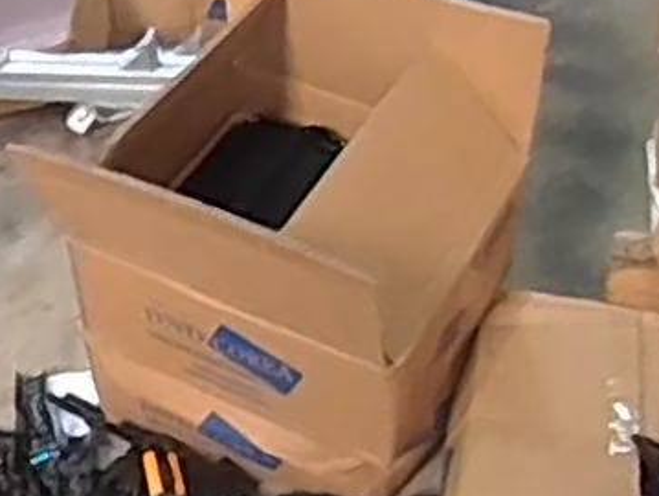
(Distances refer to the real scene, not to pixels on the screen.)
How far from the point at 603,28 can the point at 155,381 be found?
2.692 ft

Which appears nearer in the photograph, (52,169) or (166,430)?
(52,169)

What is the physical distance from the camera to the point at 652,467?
0.987 metres

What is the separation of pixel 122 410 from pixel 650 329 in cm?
49.4

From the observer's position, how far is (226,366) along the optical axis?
101.7cm

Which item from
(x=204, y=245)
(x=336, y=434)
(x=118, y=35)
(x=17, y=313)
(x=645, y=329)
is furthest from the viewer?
(x=118, y=35)

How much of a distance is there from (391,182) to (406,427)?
0.639ft

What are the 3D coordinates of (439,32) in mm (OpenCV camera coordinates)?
(90, -177, 1027)

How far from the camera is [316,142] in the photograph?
1.155 metres

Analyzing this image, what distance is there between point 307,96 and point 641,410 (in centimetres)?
40.7

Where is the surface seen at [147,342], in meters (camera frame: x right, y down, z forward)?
(-0.156, 0.081, 1.051)

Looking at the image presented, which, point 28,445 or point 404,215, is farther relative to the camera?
point 28,445

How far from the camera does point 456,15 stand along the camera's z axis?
1.016 metres

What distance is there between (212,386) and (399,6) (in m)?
0.356

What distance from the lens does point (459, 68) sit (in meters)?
1.031

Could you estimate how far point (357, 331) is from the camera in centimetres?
87.8

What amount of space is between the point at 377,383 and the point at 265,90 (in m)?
0.347

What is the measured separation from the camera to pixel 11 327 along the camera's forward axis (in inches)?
50.97

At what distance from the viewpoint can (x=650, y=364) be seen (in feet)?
3.547

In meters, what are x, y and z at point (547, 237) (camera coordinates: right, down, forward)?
(0.239, -0.011, 1.371)

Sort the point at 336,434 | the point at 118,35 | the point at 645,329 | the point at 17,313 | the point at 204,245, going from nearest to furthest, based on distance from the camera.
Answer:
the point at 204,245, the point at 336,434, the point at 645,329, the point at 17,313, the point at 118,35

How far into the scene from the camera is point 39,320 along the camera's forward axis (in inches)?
51.05
